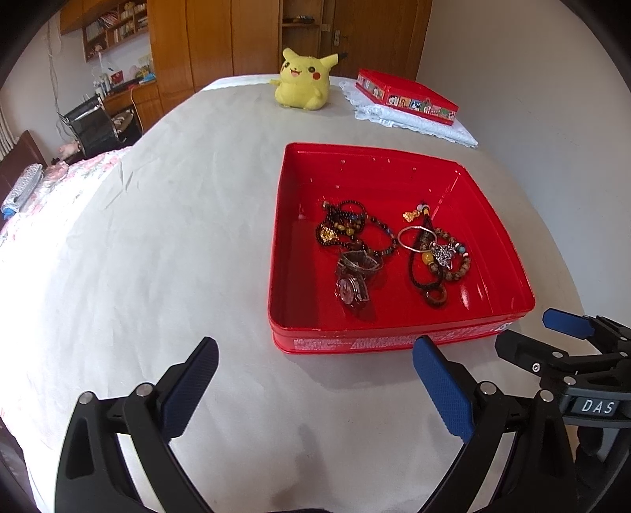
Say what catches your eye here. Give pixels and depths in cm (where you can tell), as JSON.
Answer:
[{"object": "silver bangle", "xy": [414, 238]}, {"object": "shallow red tray", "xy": [398, 341], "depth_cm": 17.8}, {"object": "red lidded box", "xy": [406, 96], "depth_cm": 46.3}, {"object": "ring pendant", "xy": [434, 297]}, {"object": "wristwatch", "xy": [350, 290], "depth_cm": 21.1}, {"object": "yellow Pikachu plush", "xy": [303, 79], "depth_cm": 40.9}]

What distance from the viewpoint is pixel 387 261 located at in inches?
10.27

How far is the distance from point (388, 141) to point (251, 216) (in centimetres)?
33.1

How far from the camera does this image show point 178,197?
298mm

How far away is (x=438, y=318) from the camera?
0.226 metres

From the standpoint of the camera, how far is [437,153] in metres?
0.433

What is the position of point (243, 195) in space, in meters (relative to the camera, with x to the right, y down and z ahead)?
(-0.096, -0.097, 0.303)

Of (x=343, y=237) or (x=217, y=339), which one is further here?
(x=343, y=237)

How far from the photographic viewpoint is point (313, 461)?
149 millimetres

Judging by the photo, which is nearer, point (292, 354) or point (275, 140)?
point (292, 354)

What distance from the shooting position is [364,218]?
0.285 metres

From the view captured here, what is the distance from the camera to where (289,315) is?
22.0 centimetres

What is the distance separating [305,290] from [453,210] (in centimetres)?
25.5

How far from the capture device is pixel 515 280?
0.195 meters

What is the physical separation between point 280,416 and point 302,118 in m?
0.537

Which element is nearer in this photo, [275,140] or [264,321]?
[264,321]

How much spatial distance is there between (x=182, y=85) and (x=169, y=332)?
87.64 inches

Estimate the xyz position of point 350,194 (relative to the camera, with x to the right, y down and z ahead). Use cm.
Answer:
(4.8, -10.1, 31.7)
